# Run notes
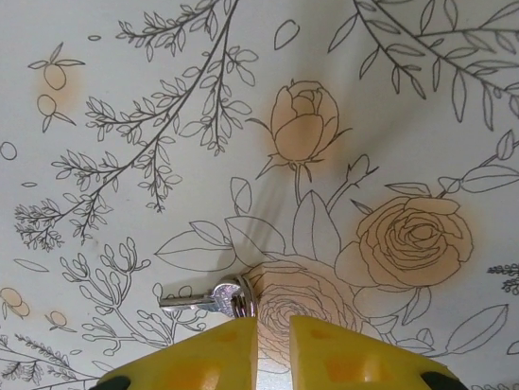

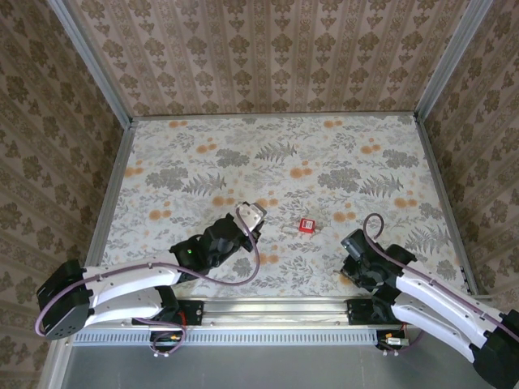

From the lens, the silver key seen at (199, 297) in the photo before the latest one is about 11.5cm away.
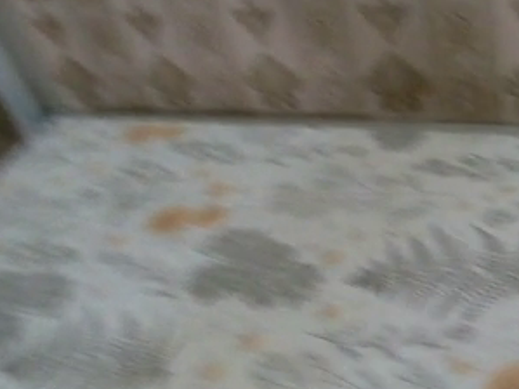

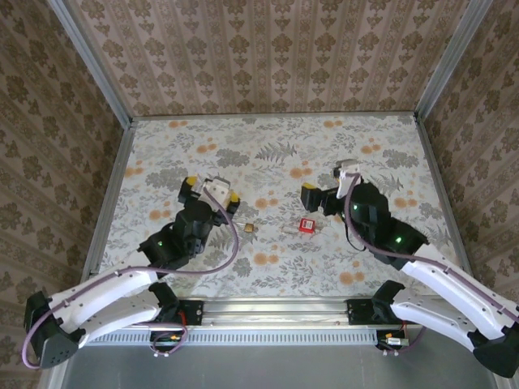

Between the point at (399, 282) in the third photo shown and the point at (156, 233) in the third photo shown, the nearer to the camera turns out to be the point at (399, 282) in the third photo shown.
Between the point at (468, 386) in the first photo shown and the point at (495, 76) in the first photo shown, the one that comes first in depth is the point at (495, 76) in the first photo shown.
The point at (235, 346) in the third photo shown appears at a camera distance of 49.8cm.
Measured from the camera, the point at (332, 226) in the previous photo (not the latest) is 57.1cm away.
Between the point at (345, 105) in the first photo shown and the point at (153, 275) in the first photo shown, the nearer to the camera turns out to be the point at (345, 105) in the first photo shown.
